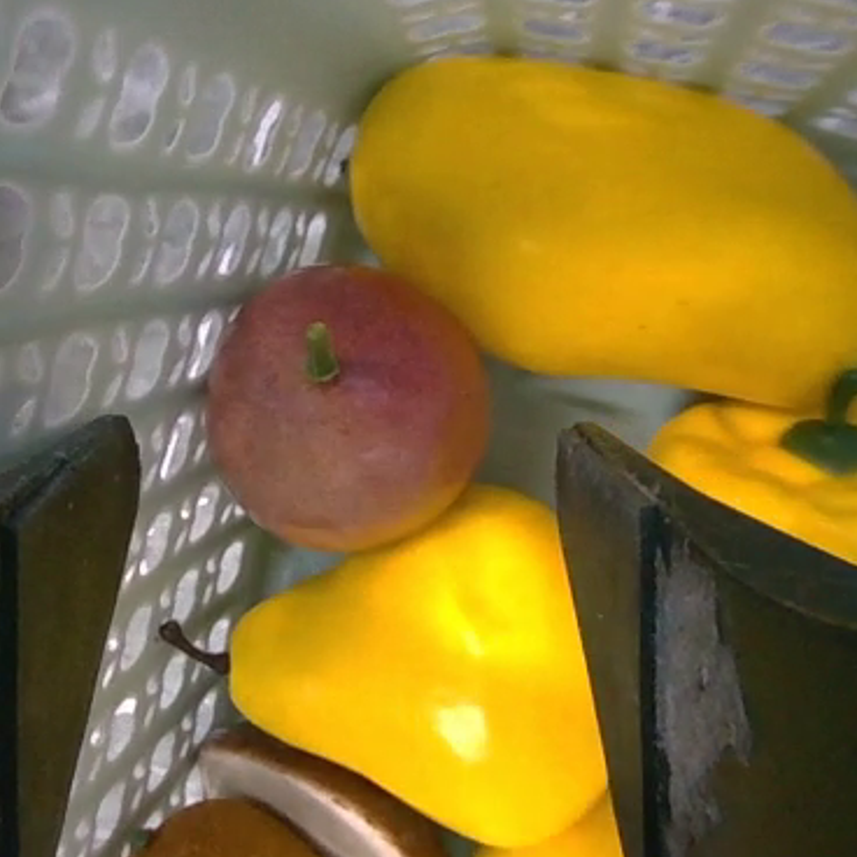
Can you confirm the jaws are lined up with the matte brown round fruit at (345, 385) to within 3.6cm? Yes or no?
Yes
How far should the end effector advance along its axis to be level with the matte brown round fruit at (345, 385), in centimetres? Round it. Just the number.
2
